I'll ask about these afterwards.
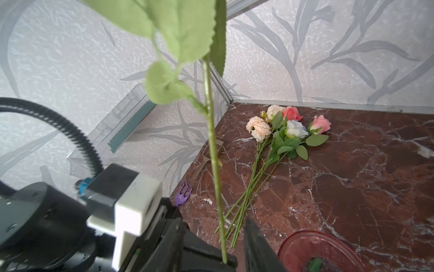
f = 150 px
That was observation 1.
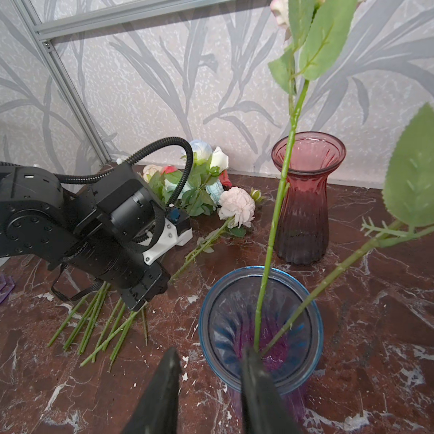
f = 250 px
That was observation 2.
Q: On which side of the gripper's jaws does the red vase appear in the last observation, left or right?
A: right
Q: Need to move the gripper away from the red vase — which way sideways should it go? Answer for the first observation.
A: left
